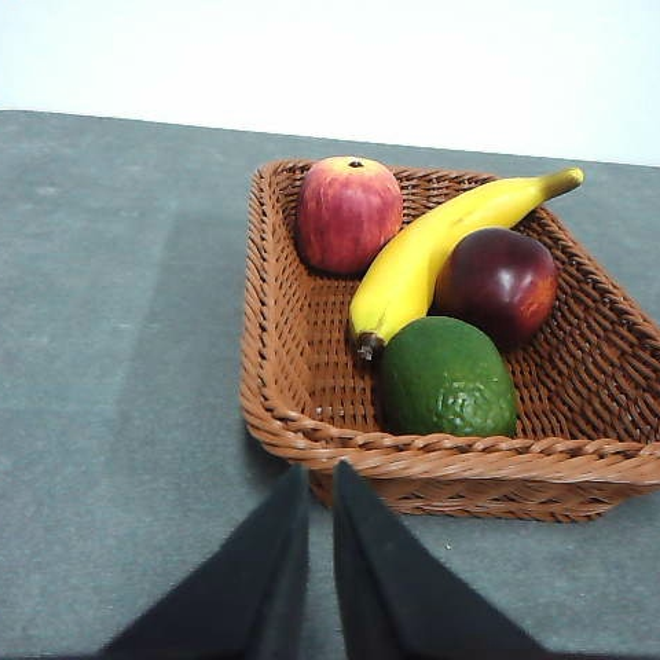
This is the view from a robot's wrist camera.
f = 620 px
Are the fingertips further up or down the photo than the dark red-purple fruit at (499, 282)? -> down
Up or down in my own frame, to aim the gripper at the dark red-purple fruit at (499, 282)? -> down
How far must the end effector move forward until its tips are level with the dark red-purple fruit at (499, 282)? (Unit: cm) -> 21.0 centimetres
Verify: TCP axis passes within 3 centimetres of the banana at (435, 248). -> no
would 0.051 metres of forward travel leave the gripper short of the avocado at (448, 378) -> yes
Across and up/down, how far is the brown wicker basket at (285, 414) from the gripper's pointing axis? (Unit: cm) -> left 1.3 centimetres; down 3.2 centimetres
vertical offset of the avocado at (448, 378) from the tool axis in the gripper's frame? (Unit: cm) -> down 3.5 centimetres
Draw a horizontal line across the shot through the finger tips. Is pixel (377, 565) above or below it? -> below
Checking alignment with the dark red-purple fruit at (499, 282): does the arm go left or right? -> right
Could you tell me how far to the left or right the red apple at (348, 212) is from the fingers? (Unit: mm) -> right 16 millimetres
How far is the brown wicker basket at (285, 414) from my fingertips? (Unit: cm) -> 9.4 centimetres
